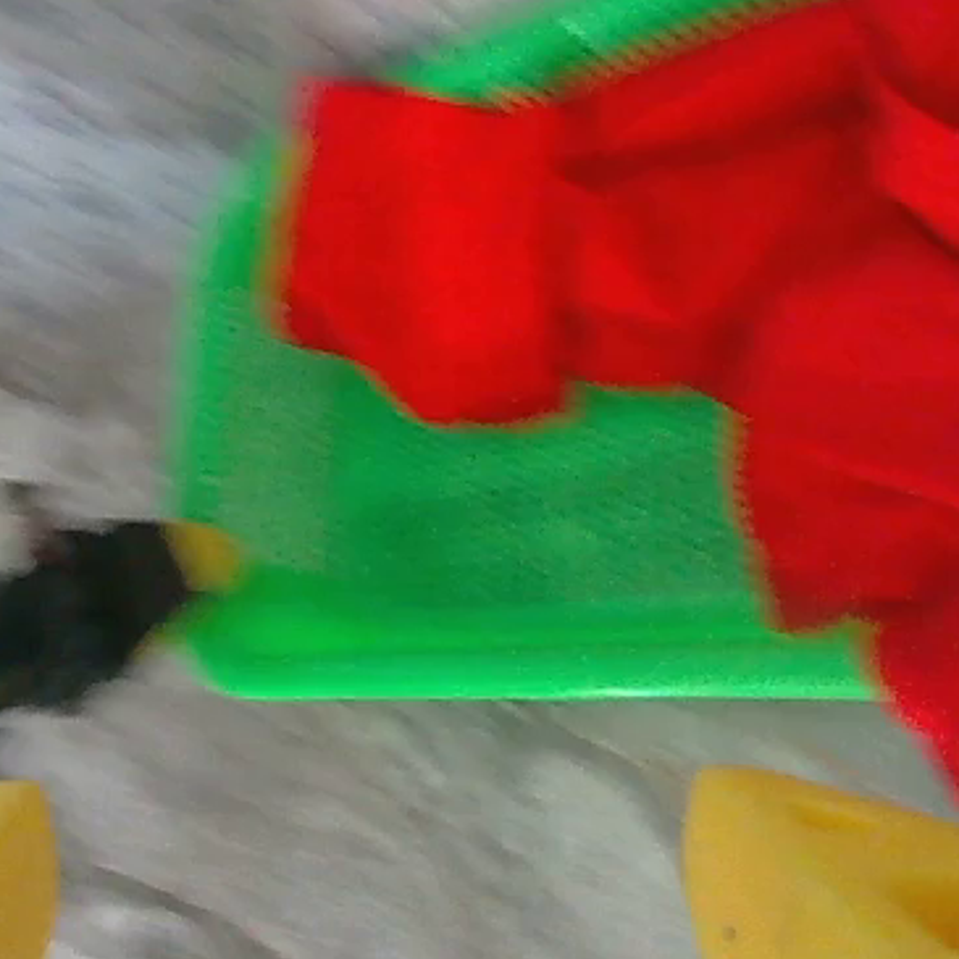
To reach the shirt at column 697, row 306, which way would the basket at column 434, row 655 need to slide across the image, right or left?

right

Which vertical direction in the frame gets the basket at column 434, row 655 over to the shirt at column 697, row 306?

up

